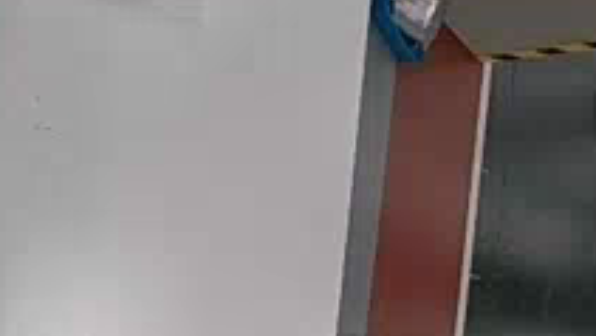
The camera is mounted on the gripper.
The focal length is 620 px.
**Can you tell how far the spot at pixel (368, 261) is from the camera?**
2.16 m

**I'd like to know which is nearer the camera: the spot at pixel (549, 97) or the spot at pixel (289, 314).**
The spot at pixel (289, 314)

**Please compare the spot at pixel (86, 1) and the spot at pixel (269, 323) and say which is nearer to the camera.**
The spot at pixel (86, 1)

